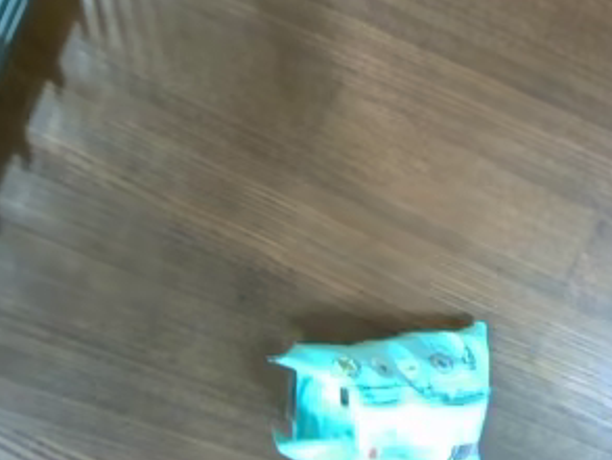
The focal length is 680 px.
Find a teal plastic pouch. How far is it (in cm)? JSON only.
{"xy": [385, 400], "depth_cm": 31.2}
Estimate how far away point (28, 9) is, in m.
0.318
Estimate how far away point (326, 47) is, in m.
0.342
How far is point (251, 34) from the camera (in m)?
0.335
